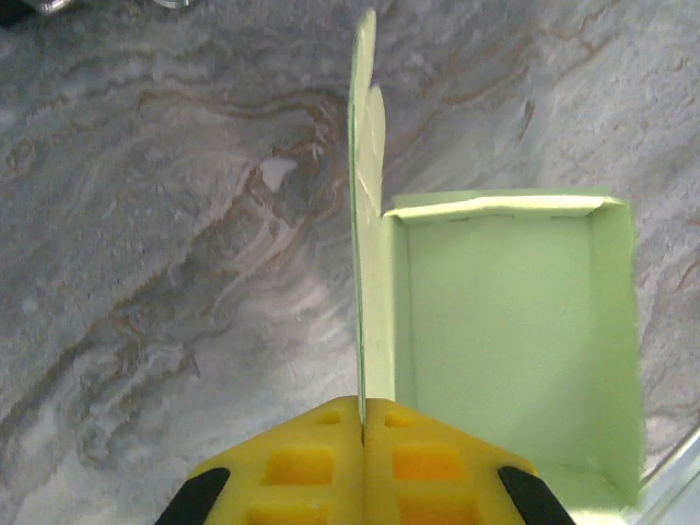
**Question:** Camera-wise, the spot at x=592, y=388 or the spot at x=461, y=444, which is closer?
Options: the spot at x=461, y=444 | the spot at x=592, y=388
**Answer:** the spot at x=461, y=444

**Question:** How far back from the lens is the spot at x=179, y=92?
Options: 5.9 in | 10.0 in
**Answer:** 10.0 in

**Question:** How far apart, point to point, are the spot at x=48, y=173 and the spot at x=551, y=56?
Options: 5.7 in | 17.7 in | 8.4 in | 12.2 in
**Answer:** 12.2 in

**Question:** please estimate depth for the spot at x=265, y=222
Options: 6.8 in | 10.2 in
**Answer:** 10.2 in

